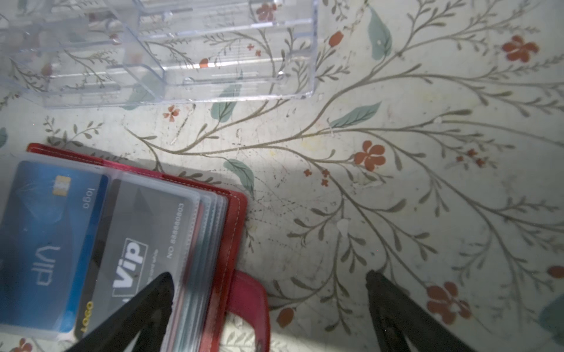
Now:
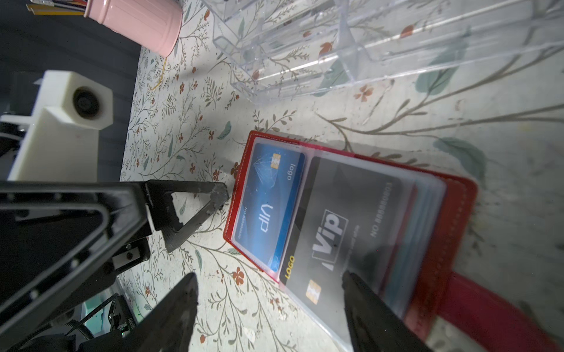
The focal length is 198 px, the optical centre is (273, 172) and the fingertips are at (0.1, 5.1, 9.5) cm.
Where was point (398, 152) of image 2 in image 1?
[199, 171]
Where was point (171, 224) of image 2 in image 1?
out of view
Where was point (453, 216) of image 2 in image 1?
[234, 224]
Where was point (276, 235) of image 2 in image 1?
[68, 282]
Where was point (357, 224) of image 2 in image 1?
[156, 248]
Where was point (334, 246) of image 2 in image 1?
[135, 277]
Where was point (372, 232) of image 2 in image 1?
[168, 254]
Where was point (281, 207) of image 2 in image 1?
[74, 244]
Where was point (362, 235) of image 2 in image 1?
[160, 258]
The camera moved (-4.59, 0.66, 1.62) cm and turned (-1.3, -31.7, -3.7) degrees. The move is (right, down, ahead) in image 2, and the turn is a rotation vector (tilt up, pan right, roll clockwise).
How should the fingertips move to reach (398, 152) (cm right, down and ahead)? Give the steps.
Same point in image 1: (199, 171)
Lens distortion: small
Corrected for the turn = (199, 171) rotated by (1.3, 31.7, 3.7) degrees = (313, 165)
Shift in x = 313 - 398 = -85 px
Pixels from centre = 313 - 273 = 40 px
Depth = (focal length · move right - pixels from centre · move ahead) / shift = (198 · (-4.59) - 40 · 1.62) / (-85) = (-908.82 - 64.8) / (-85) = -973.62 / (-85) = 11.5 cm
Right of the camera = (x - centre x) · depth / focal length = (398 - 273) · 11.5 / 198 = 7.3 cm
Down from the camera = (y - centre y) · depth / focal length = (152 - 172) · 11.5 / 198 = -1.2 cm
Offset = (right, down, depth) - fingertips = (7.3, -1.2, 11.5) - (0.1, 5.1, 9.5) = (7.2, -6.3, 2.0) cm
Between the fingers? no
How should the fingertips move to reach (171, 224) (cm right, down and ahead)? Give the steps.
Same point in image 1: out of view, so can't triangulate
Estimated depth ≈ 17.5 cm
Right of the camera ≈ -9.0 cm
Down from the camera ≈ 4.2 cm
Offset = (right, down, depth) - fingertips = (-9.0, 4.2, 17.5) - (0.1, 5.1, 9.5) = (-9.1, -0.9, 8.0) cm
Between the fingers? no
